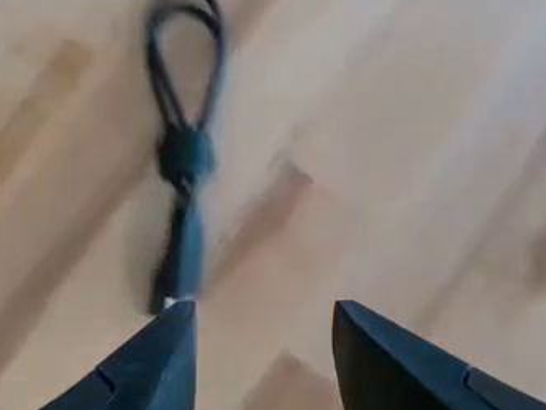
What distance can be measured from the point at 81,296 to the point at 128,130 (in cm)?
6.7

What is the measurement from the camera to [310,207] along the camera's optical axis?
0.698 ft

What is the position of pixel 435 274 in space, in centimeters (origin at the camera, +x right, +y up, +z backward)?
(6.4, -2.8, -21.9)

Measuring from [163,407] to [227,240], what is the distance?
14.2 cm

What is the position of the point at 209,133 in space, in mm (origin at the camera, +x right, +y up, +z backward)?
(-26, 28, -208)

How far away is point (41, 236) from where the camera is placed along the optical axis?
0.20 m

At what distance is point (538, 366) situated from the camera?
0.22 m

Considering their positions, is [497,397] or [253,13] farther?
[253,13]

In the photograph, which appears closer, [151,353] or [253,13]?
[151,353]

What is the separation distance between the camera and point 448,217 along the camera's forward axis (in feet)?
0.72

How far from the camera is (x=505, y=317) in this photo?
0.22 metres

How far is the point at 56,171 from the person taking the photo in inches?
7.87

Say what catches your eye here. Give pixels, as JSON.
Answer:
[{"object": "small black USB cable", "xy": [184, 141]}]

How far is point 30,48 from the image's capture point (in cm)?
20.0

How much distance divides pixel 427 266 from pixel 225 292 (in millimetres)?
82

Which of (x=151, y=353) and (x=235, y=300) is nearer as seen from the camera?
(x=151, y=353)

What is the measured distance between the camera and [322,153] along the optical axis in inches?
8.42
